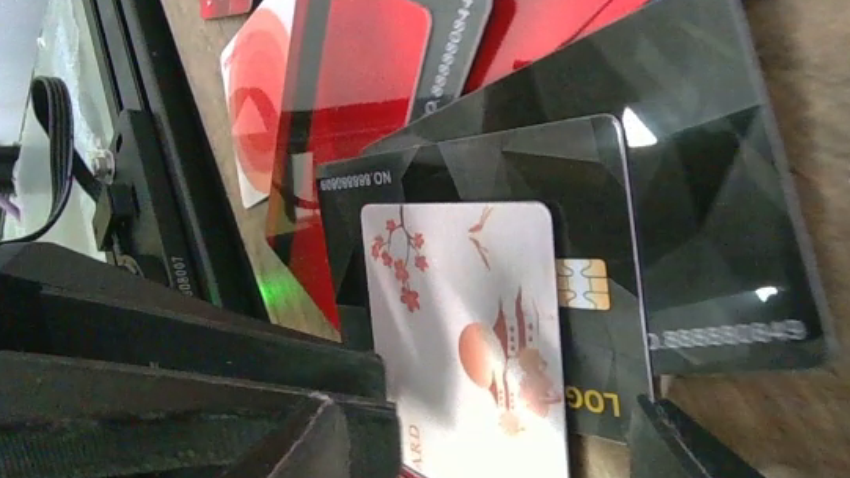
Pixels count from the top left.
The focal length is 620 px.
Robot self-check: advance 0.61 inches in gripper direction; still short of the white card at (459, 271)?
Answer:
Yes.
Robot self-check: advance 0.5 inches in gripper direction; still short of the black card at (567, 164)?
Answer:
Yes.
The dark Vip card at (731, 286) on the left side of the tool?
Answer:
No.
hmm, the black card at (567, 164)... left of my hand or right? Reply in plain English.
Answer:
I'm going with right.
How much lateral travel brings the tool tip in line with the white card at (459, 271)? Reply in plain English.
Answer:
My estimate is 0.2 inches left.
